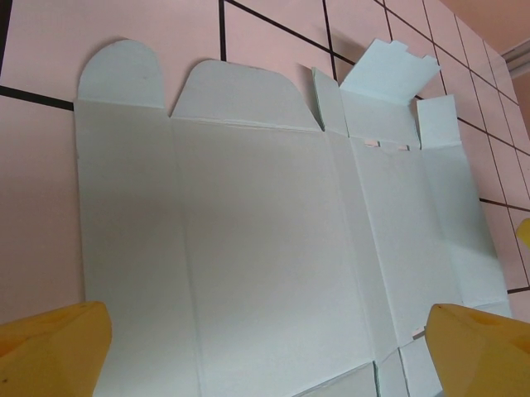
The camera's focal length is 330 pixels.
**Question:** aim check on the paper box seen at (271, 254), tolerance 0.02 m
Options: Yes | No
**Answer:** No

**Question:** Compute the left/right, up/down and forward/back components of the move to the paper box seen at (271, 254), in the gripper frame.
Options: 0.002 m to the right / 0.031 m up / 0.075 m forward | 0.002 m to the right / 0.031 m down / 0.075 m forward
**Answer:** 0.002 m to the right / 0.031 m down / 0.075 m forward

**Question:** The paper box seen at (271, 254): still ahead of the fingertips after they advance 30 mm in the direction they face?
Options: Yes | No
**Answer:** Yes

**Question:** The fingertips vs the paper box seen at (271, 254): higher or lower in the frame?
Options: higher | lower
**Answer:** lower

